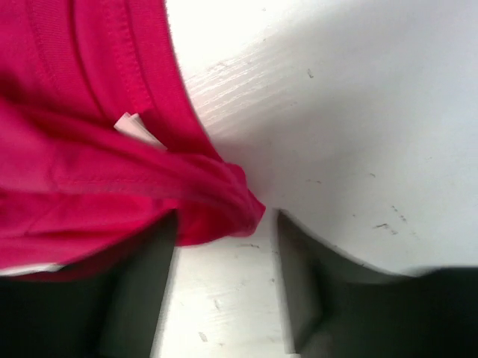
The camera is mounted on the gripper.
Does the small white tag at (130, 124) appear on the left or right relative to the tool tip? left
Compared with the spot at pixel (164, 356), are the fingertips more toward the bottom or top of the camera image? top
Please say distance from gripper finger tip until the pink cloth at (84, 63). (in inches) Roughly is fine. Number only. 4
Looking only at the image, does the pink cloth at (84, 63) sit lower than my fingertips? no
